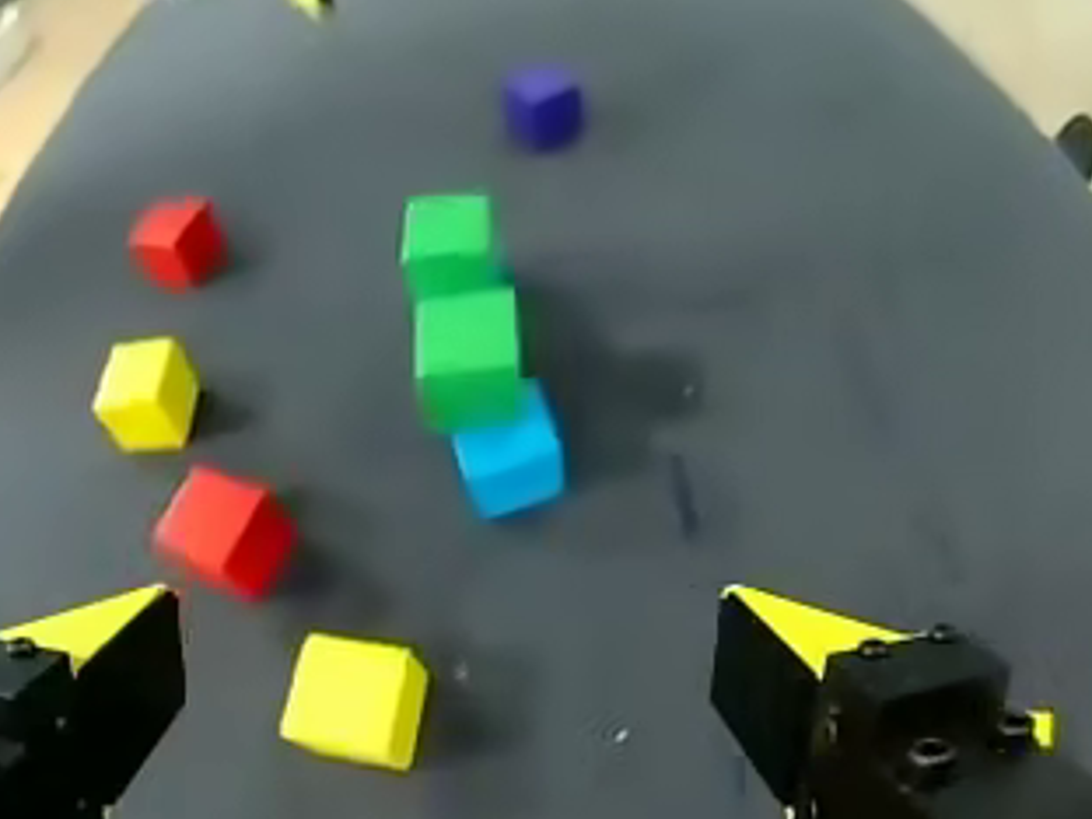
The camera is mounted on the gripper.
Query: Slicing the image top to bottom at a point between the red cube at (x=222, y=530) and the blue cube at (x=509, y=460), would the red cube at (x=222, y=530) be in the left or right half?
Result: Left
Query: From the viewpoint of someone standing in front of the camera but facing away from the lens, on which side, left or right, does the red cube at (x=222, y=530) sit relative to the green cube at (x=470, y=383)?
Result: Left
